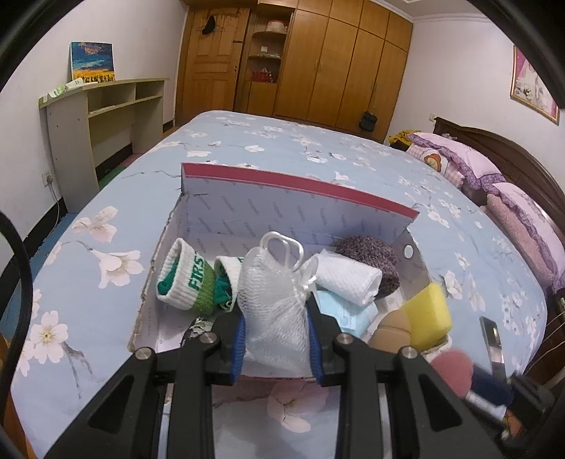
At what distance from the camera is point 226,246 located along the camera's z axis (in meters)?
0.24

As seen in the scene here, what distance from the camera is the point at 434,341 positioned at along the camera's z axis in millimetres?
148

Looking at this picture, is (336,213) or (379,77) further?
(379,77)

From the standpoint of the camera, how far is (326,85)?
2.13 meters

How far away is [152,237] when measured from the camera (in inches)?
9.11

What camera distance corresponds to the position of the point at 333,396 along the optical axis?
151 mm

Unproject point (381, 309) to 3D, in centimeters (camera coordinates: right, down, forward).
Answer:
(12.7, 8.1, 22.1)

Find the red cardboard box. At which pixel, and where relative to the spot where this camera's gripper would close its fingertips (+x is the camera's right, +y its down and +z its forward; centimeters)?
[300, 184], offset (2.7, -9.1, 7.7)

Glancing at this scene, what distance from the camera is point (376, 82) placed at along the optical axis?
204.8 centimetres

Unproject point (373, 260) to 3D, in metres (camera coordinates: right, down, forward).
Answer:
(0.109, 0.021, 0.217)

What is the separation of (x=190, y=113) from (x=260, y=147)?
9.802ft

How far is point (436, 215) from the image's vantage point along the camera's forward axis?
51.9 centimetres

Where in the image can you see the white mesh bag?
(272, 304)

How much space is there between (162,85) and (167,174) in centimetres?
177.9

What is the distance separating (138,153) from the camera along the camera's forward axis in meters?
1.75

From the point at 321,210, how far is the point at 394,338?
0.505 ft

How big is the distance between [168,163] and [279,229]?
12.71 inches

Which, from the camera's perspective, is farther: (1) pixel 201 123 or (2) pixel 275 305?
(1) pixel 201 123

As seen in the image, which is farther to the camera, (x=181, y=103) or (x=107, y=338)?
(x=181, y=103)
